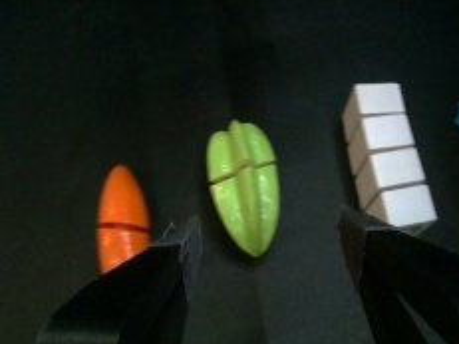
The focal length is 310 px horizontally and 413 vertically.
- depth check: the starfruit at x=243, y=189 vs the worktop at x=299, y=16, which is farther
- the worktop
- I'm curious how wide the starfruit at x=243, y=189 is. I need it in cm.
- 4.8 centimeters
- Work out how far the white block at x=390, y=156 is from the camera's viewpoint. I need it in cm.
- 22.8 centimeters
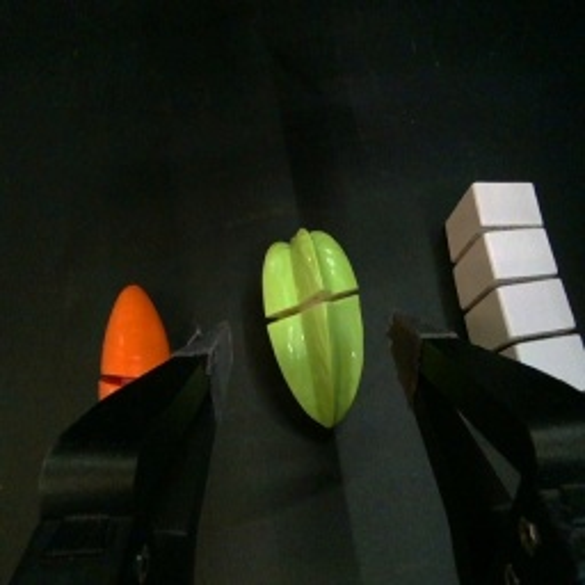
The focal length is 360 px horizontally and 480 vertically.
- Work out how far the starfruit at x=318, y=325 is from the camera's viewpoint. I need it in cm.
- 16.8 centimeters
